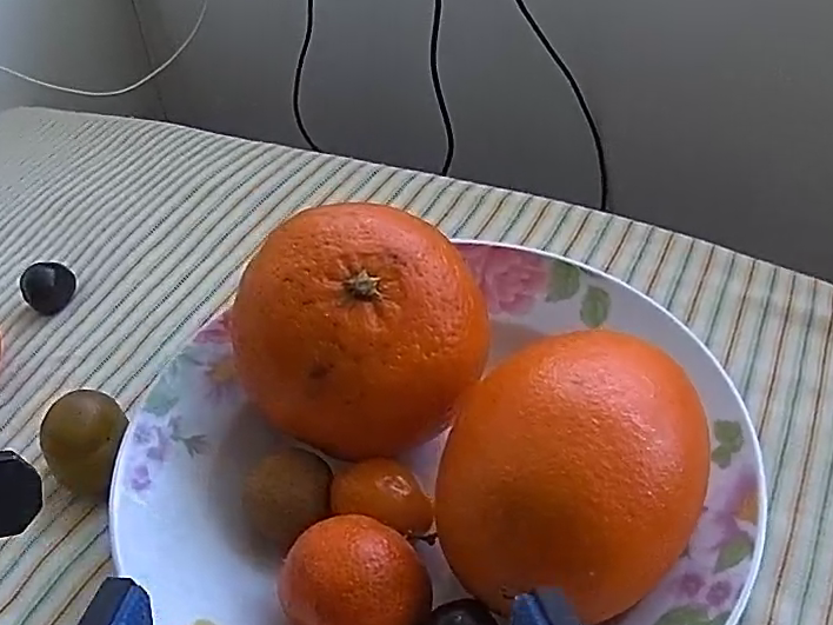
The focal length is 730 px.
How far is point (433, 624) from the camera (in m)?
0.154
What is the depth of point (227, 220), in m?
0.326
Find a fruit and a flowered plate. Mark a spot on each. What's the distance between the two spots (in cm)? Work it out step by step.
Fruit: at (355, 324), depth ≈ 17.8 cm
Flowered plate: at (179, 531), depth ≈ 19.1 cm
Offset in the image plane ≈ 7.1 cm
Depth offset = 19.1 − 17.8 = 1.3 cm
Straight-line distance = √(offset in the image plane² + depth offset²) = √(7.1² + 1.3²) = 7.2 cm
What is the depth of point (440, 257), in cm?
18.8
